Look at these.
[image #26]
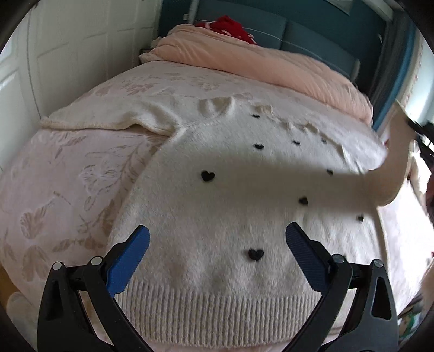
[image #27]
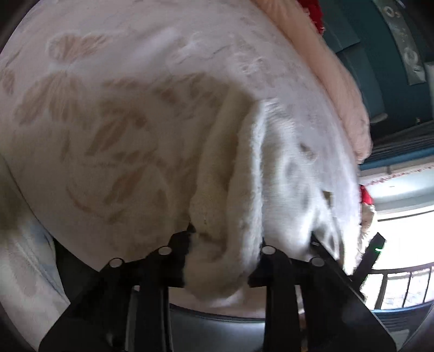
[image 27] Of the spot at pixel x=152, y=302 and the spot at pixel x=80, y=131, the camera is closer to the spot at pixel x=152, y=302.
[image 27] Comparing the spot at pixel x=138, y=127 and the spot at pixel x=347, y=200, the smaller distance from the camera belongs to the spot at pixel x=138, y=127.
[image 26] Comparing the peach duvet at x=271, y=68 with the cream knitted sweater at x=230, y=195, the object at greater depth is the peach duvet.
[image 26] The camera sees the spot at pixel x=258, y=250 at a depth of 180 mm.
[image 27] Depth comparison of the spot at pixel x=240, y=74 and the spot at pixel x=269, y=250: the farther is the spot at pixel x=240, y=74.
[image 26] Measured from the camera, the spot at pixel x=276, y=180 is 266 mm away.
